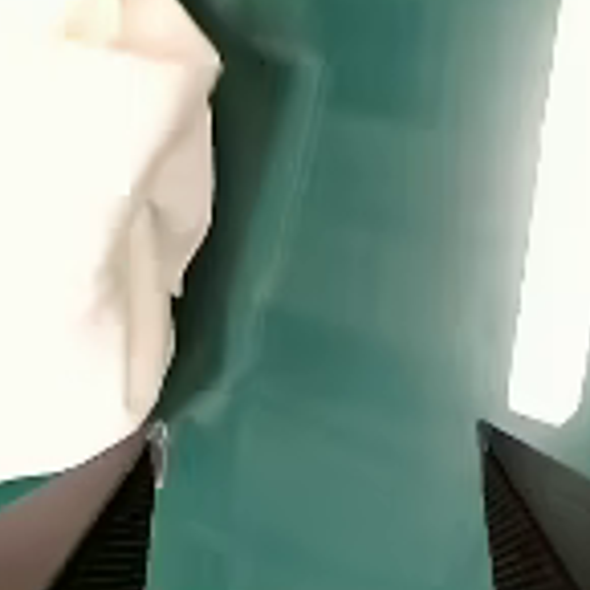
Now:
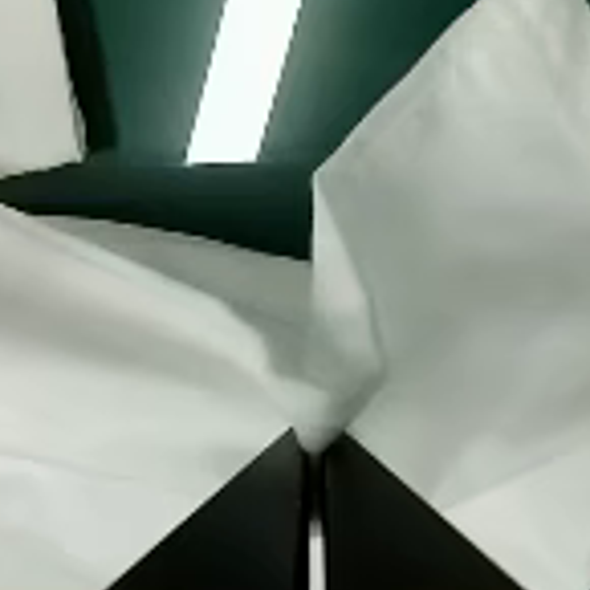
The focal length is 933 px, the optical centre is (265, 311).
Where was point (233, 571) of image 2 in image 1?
on the gripper
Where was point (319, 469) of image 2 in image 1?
on the gripper
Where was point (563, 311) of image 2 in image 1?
out of view
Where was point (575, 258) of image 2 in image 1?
out of view
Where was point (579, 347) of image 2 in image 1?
out of view
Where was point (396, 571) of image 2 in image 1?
on the gripper
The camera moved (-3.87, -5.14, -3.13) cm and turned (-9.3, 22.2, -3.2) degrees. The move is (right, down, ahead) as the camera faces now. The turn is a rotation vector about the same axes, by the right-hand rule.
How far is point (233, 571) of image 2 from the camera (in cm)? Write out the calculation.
Same point in image 1: it moves with the camera, so can't triangulate
Depth ~ 11.0 cm
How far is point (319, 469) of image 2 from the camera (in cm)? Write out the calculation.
Same point in image 1: it moves with the camera, so can't triangulate
Depth ~ 14.6 cm
